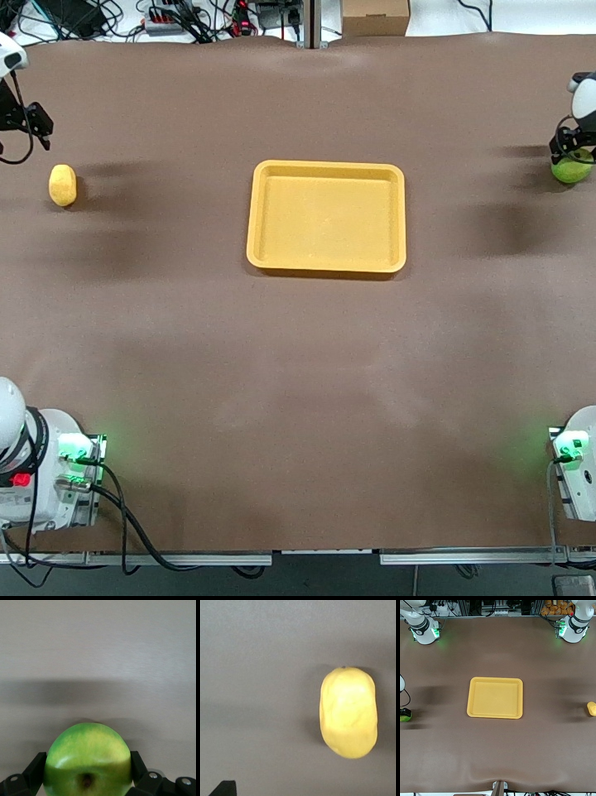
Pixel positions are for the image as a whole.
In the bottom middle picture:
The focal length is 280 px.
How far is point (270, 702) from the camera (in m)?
0.29
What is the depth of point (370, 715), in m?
0.22
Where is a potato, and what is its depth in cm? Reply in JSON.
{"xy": [349, 712], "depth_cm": 21.2}
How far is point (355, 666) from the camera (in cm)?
27.9
